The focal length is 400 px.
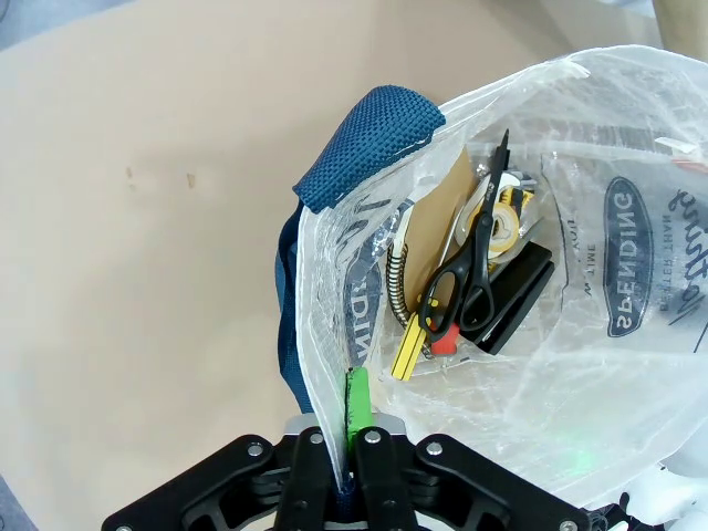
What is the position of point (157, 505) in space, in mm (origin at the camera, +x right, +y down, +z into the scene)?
(-41, 50, 70)

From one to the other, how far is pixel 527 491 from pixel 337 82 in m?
0.390

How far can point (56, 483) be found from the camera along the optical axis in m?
0.342

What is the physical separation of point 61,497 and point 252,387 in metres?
0.299

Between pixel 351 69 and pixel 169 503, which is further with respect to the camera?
pixel 351 69

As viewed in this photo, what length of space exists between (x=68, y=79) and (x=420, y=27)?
1.253ft

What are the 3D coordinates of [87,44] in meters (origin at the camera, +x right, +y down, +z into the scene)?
(-0.267, -0.238, 0.306)

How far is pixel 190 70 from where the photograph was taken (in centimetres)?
34.0

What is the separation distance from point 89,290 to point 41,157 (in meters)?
0.147

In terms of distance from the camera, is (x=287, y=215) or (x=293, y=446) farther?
(x=287, y=215)

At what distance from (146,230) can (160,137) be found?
0.297 ft

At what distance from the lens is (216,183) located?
14.24 inches

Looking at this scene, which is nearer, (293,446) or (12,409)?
(293,446)

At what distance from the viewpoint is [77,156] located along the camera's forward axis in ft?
1.058

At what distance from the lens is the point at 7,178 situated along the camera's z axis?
301 mm

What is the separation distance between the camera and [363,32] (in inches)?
14.60

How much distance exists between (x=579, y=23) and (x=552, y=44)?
76mm

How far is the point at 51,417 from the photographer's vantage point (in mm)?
337

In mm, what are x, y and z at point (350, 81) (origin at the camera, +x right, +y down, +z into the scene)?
(5, -197, 378)

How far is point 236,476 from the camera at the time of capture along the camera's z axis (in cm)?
8.4

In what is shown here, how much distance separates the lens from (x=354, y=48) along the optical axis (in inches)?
14.66
